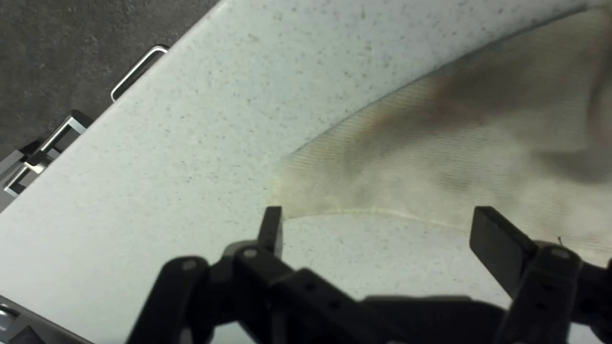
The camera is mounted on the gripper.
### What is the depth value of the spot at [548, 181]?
20 cm

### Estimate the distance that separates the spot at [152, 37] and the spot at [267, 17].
117 cm

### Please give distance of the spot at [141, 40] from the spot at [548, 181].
128 cm

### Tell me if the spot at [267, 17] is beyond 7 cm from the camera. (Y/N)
Y

